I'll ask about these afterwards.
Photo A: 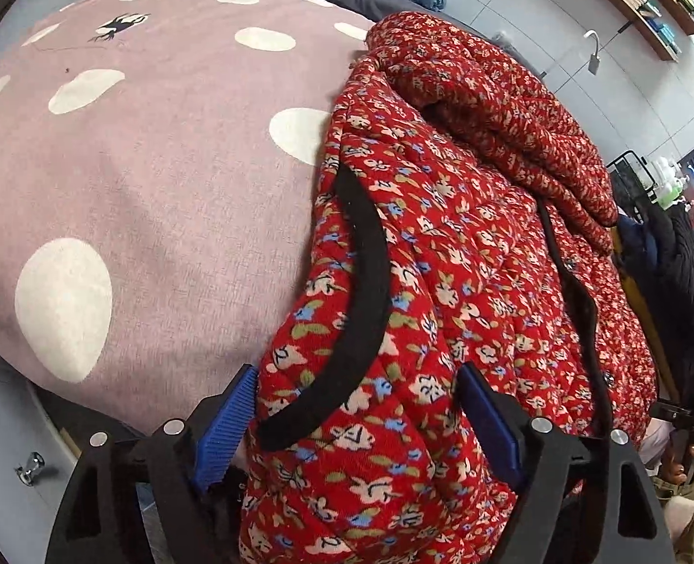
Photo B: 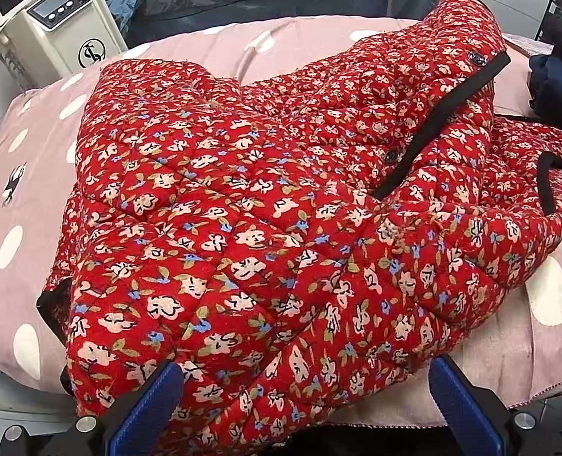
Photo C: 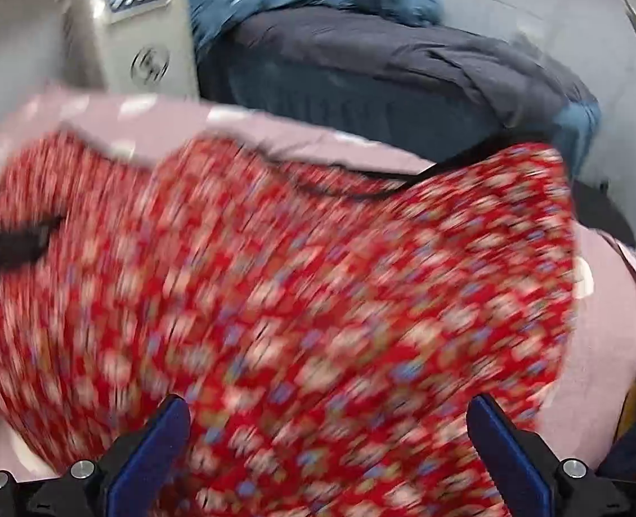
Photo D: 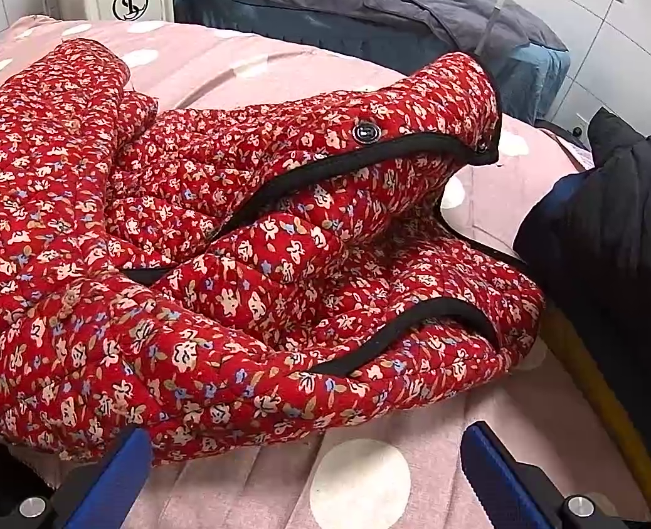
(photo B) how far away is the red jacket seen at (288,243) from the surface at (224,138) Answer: Straight-line distance, the surface at (224,138) to the red jacket seen at (288,243): 0.104 m.
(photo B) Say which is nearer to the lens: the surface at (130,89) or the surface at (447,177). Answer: In the depth comparison of the surface at (130,89) and the surface at (447,177), the closer one is the surface at (447,177).
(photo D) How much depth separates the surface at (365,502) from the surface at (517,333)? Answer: Relative to the surface at (365,502), the surface at (517,333) is further back by 0.058 m.
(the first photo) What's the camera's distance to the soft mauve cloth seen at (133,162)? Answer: The distance from the camera to the soft mauve cloth seen at (133,162) is 0.128 m.
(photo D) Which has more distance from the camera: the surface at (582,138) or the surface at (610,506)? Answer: From the camera's viewpoint, the farther of the surface at (610,506) and the surface at (582,138) is the surface at (582,138).
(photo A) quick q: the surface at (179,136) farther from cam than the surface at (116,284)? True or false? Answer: true
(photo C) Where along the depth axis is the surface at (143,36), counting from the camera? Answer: The surface at (143,36) is at a depth of 0.915 m.
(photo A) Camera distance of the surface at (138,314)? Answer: The surface at (138,314) lies at roughly 0.104 m from the camera.
